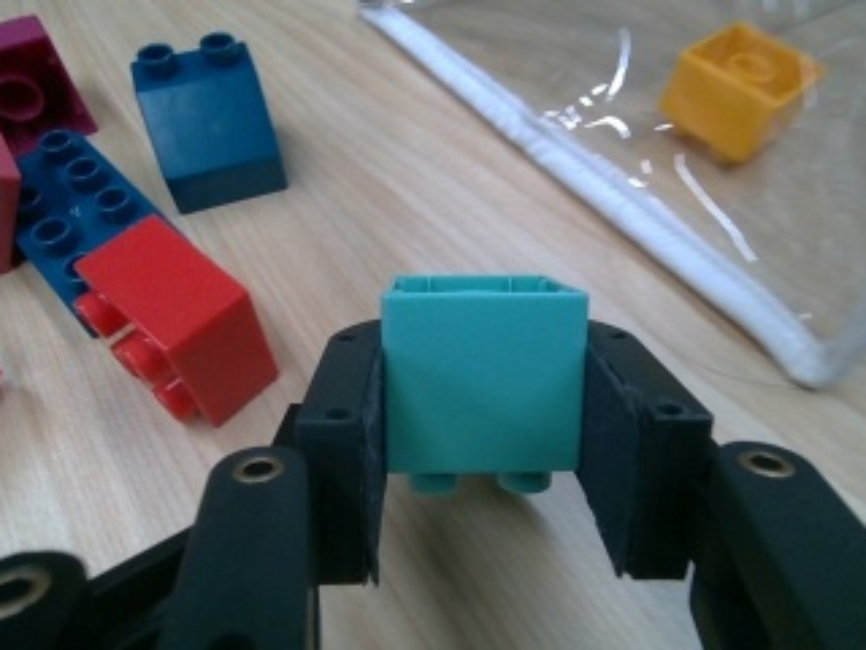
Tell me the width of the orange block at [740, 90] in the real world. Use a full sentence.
The physical width of the orange block at [740, 90] comes out to 0.033 m.
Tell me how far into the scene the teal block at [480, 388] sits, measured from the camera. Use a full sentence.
The teal block at [480, 388] appears at a camera distance of 0.087 m.
